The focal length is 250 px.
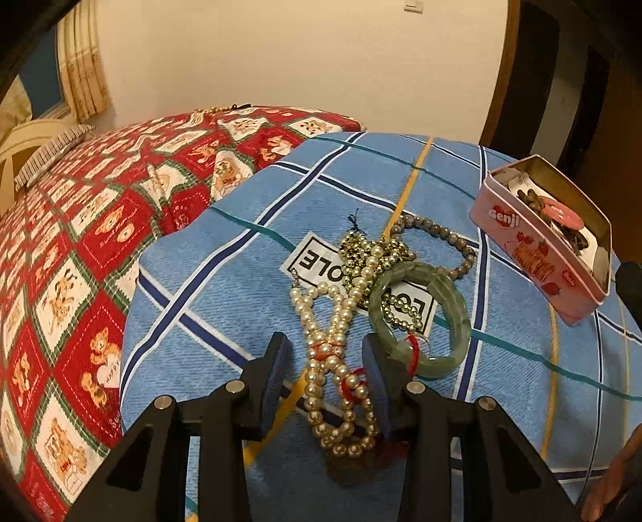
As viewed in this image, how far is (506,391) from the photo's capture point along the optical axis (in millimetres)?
105

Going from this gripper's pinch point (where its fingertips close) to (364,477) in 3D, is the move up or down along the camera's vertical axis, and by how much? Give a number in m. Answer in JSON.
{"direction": "down", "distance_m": 0.054}

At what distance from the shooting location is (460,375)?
115 mm

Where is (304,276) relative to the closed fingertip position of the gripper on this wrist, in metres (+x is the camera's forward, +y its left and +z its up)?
(0.018, 0.011, 0.035)

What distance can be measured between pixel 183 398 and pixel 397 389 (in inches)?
3.75

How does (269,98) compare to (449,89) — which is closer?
(449,89)

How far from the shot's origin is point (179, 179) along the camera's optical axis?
0.731ft

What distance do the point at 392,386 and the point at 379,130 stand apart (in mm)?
1407

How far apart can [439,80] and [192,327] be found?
1.364 meters

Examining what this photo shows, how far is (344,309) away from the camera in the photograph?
13.0cm

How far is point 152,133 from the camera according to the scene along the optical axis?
1.321 feet

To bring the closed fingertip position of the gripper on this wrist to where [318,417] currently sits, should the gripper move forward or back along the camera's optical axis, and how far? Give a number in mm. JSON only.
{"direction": "back", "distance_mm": 33}

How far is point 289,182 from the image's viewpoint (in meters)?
0.198

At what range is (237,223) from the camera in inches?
6.35

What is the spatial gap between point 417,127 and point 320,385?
137.5 cm

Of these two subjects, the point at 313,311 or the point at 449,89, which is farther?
the point at 449,89

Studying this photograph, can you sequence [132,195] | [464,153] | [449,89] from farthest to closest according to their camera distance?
[449,89] → [464,153] → [132,195]

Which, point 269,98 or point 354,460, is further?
point 269,98

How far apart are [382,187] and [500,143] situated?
62.64 inches

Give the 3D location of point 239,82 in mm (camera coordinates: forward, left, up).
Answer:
(1115, 526, 1214)

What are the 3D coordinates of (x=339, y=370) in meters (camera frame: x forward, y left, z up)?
(0.110, -0.007, -0.044)

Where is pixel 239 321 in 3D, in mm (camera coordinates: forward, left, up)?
(120, 43, -23)

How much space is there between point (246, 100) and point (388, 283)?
1651mm

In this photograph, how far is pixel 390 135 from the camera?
269 millimetres

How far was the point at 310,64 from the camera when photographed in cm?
95.6

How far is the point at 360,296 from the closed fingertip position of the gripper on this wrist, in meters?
0.032

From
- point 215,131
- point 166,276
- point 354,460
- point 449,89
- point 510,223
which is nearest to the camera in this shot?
point 354,460
